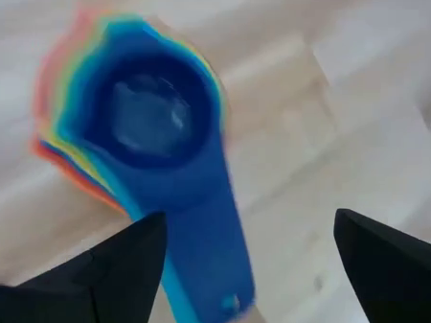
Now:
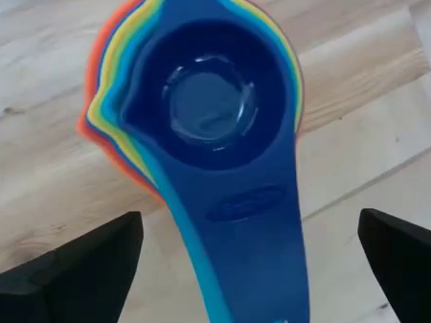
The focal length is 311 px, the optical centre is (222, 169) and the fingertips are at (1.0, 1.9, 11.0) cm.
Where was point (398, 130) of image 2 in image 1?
[307, 135]
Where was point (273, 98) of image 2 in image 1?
[202, 111]
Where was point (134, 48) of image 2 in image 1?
[84, 74]
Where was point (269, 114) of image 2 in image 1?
[200, 124]
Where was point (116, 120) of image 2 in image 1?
[71, 136]
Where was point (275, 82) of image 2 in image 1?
[202, 98]
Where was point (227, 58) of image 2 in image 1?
[161, 81]
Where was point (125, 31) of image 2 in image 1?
[73, 60]
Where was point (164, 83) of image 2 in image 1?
[110, 104]
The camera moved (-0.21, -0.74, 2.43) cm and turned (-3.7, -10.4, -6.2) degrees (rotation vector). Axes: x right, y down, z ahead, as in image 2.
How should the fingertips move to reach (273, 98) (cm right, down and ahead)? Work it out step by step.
In image 1: (202, 111)
Lens distortion: small
Without the rotation = (202, 111) rotated by (3.7, 10.4, 6.2) degrees = (266, 91)
Parallax in x = 266 - 273 = -7 px, too small to triangulate
Depth by eye ~ 11.4 cm
Right of the camera = (x - centre x) * depth / focal length = (273 - 222) * 11.4 / 311 = 1.9 cm
Down from the camera = (y - centre y) * depth / focal length = (98 - 169) * 11.4 / 311 = -2.6 cm
From the fingertips = (right, down, depth) - fingertips = (1.9, -2.6, 11.4) - (1.0, 1.9, 11.0) = (0.9, -4.5, 0.4) cm
Would the fingertips close on that exact spot? no
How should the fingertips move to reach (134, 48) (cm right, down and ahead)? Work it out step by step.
In image 1: (84, 74)
Lens distortion: too large to triangulate
Depth by eye ~ 10.1 cm
Right of the camera = (x - centre x) * depth / focal length = (134 - 222) * 10.1 / 311 = -2.9 cm
Down from the camera = (y - centre y) * depth / focal length = (48 - 169) * 10.1 / 311 = -3.9 cm
From the fingertips = (right, down, depth) - fingertips = (-2.9, -3.9, 10.1) - (1.0, 1.9, 11.0) = (-3.9, -5.8, -0.9) cm
Would the fingertips close on that exact spot? no
